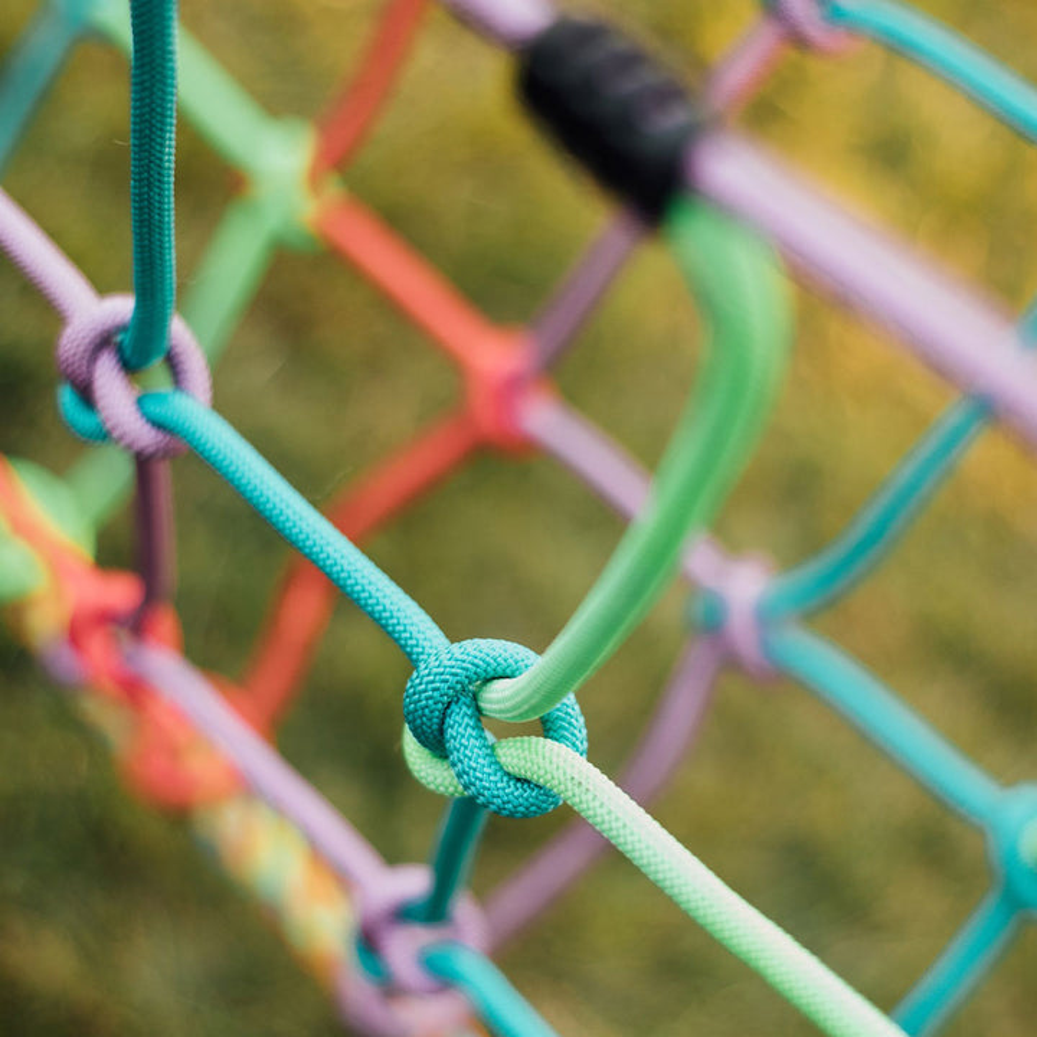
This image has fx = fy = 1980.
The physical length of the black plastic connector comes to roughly 44 mm.
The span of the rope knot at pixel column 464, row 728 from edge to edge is 45 mm.
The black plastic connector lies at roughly 423 mm from the camera.
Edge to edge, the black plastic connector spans 27 mm.
